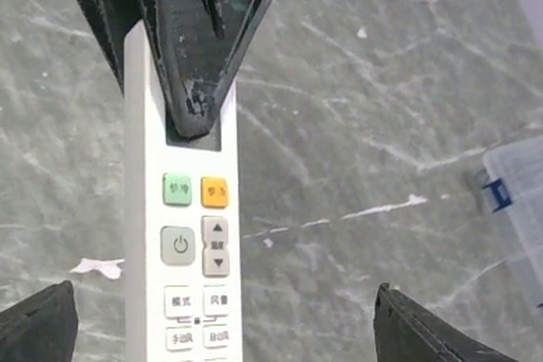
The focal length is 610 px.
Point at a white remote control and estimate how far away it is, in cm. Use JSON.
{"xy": [183, 269], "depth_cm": 19.5}
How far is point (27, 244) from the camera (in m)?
0.396
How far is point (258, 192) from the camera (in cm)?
48.5
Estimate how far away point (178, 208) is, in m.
0.196
